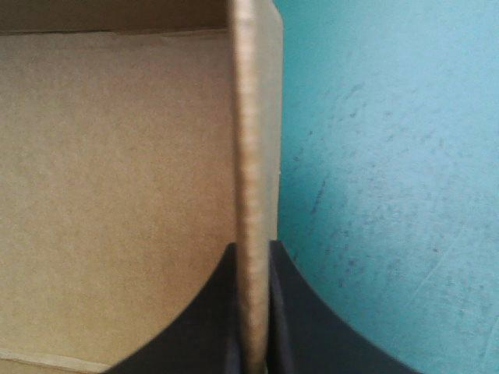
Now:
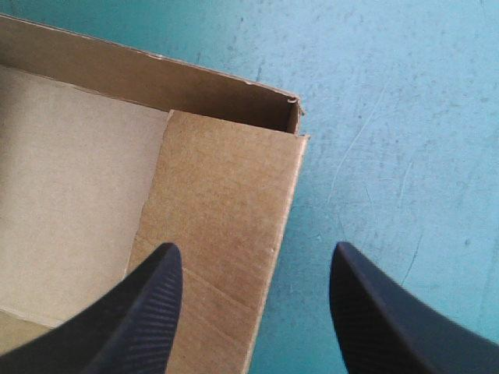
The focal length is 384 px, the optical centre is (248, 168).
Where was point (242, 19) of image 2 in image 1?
[311, 133]
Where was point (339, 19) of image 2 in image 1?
[416, 140]
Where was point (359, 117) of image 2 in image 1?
[435, 250]
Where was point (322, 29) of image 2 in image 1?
[396, 149]
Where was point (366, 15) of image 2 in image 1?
[448, 139]
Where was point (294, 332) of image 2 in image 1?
out of view
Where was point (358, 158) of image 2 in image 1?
[430, 299]
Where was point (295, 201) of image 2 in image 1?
hidden
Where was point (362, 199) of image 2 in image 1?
[434, 353]
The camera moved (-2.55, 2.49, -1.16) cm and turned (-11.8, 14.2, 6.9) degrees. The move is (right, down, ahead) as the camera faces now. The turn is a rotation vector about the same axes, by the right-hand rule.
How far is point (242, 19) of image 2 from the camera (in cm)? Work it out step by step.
Match in image 1: (311, 133)
Lens distortion: small
Without the rotation = (311, 133) rotated by (11.8, -14.2, -6.9) degrees = (206, 49)
Shift in x = 206 − 242 = -36 px
Pixels from centre = 206 − 248 = -42 px
Depth = (focal length × move right − pixels from centre × move ahead) / shift = (384 × (-2.55) − (-42) × (-1.16)) / (-36) = (-979.2 − 48.72) / (-36) = -1027.92 / (-36) = 28.6 cm
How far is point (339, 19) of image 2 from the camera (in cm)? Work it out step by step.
Match in image 1: (416, 140)
Lens distortion: small
Without the rotation = (416, 140) rotated by (11.8, -14.2, -6.9) degrees = (307, 49)
Shift in x = 307 − 339 = -32 px
Pixels from centre = 307 − 248 = 59 px
Depth = (focal length × move right − pixels from centre × move ahead) / shift = (384 × (-2.55) − 59 × (-1.16)) / (-32) = (-979.2 − (-68.44)) / (-32) = -910.76 / (-32) = 28.5 cm
